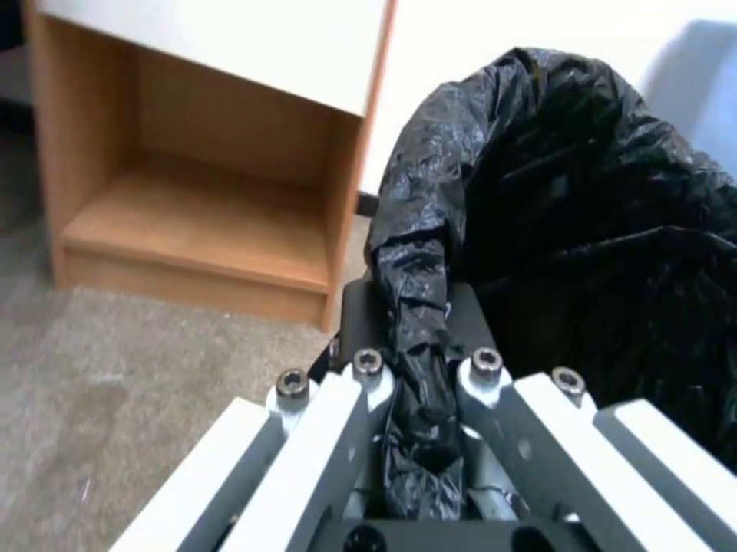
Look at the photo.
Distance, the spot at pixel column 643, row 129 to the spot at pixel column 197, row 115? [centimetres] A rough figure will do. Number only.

75

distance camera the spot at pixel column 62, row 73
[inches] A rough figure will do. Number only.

17

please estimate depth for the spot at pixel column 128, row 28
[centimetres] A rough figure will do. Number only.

41

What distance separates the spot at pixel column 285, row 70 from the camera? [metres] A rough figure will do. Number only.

0.46

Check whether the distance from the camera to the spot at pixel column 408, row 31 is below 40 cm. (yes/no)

no

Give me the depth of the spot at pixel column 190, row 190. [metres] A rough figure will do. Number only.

0.67

